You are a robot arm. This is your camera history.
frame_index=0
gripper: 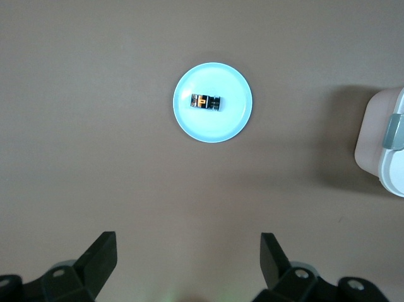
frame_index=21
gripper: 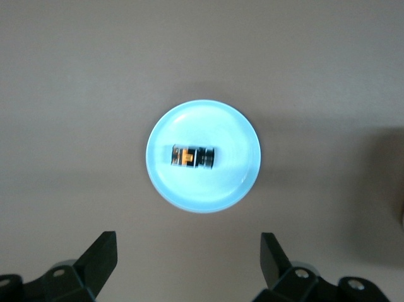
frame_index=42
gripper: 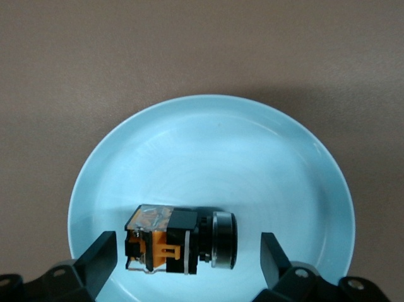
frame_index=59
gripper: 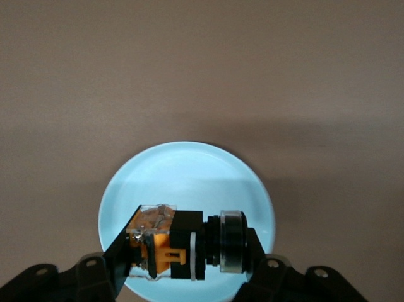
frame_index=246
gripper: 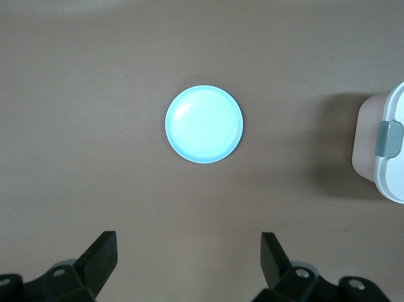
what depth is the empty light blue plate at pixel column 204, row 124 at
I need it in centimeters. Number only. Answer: 60
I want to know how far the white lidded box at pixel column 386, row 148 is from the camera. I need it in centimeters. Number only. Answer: 43
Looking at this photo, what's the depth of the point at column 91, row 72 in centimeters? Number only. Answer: 60
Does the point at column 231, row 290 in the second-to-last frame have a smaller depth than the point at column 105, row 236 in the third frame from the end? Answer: nope
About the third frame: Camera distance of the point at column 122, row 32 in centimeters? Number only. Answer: 16
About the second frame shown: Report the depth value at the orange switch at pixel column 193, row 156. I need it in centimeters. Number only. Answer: 38
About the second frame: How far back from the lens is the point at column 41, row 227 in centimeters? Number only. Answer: 44
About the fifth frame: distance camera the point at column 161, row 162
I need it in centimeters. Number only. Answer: 62
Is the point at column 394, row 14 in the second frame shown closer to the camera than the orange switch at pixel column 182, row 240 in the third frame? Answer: nope
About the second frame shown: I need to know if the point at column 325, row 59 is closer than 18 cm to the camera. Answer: nope
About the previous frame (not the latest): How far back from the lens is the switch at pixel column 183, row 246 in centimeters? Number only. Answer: 13
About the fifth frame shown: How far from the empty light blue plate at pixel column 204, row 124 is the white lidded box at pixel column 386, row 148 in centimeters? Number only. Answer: 37
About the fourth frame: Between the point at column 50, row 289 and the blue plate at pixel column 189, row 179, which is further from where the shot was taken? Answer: blue plate at pixel column 189, row 179
